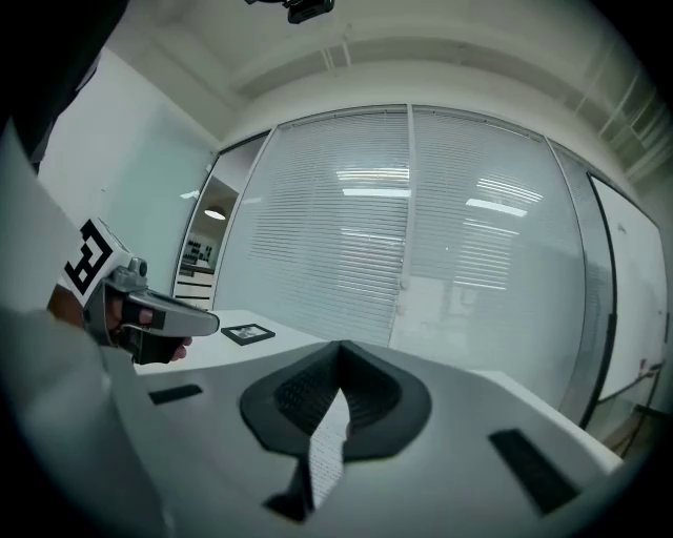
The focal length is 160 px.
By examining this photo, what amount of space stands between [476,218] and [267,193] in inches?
44.10

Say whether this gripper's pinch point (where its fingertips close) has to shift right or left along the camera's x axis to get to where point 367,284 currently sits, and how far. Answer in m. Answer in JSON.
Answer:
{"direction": "right", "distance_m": 0.118}

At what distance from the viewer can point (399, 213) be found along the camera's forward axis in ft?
2.08

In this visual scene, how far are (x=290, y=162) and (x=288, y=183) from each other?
18.6 centimetres

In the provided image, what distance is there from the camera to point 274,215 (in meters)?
0.84

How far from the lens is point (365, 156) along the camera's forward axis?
2.446ft

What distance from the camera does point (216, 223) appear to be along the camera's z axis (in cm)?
160.6

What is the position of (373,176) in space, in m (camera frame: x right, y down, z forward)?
(0.168, -0.443, 0.706)

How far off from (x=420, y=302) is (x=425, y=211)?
0.37 metres

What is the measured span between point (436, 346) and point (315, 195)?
2.846 ft

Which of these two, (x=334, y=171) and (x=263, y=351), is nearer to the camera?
(x=263, y=351)

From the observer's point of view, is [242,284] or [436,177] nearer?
[436,177]

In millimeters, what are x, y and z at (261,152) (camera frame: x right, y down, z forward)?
(-620, -901, 1023)

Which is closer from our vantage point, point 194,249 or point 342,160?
point 342,160

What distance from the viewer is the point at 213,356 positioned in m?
0.28

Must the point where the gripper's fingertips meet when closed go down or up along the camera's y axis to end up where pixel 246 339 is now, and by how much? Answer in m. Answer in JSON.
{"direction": "down", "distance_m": 0.181}

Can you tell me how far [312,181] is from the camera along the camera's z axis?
0.81 metres

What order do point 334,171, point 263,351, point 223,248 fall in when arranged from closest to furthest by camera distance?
point 263,351
point 334,171
point 223,248

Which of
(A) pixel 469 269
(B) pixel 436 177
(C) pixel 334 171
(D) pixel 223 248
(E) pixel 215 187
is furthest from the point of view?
(E) pixel 215 187

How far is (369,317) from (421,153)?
0.82 meters

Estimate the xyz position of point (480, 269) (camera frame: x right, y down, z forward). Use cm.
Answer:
(54.3, 1.3, 49.4)

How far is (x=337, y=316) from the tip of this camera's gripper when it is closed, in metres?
0.55

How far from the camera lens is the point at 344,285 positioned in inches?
25.48

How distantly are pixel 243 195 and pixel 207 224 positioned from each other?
1050 millimetres

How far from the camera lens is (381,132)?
29.55 inches

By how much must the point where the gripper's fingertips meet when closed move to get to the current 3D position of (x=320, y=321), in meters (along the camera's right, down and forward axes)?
(-0.075, 0.179, 0.540)

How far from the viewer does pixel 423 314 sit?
53.5 centimetres
